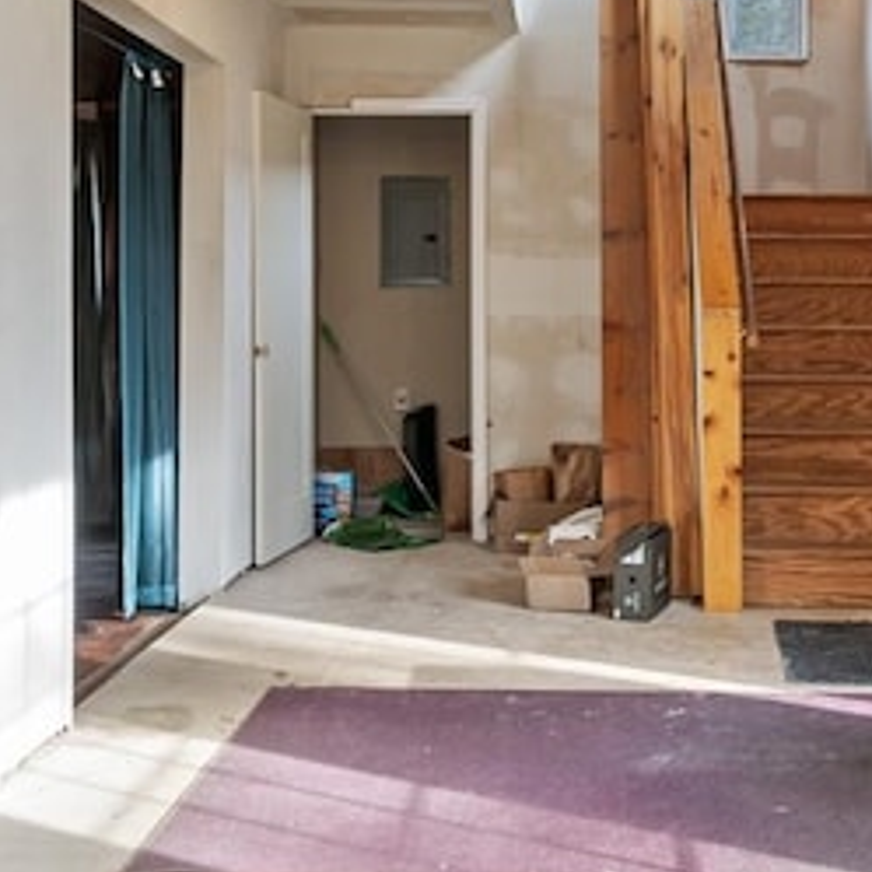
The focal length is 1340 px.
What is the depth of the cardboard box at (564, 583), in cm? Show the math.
Edge pixels: (522, 583), (597, 583)
Actual size: about 29.3 cm
Size in the image = 597 - 522 = 75 px
Depth = focal length * actual size / size in the image = 1340 * 29.3 / 75 = 523.5 cm
